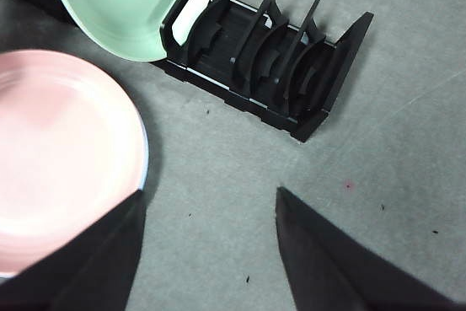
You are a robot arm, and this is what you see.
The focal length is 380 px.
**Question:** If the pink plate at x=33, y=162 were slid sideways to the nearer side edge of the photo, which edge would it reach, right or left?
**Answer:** left

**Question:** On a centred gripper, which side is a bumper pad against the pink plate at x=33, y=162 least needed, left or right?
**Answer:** right

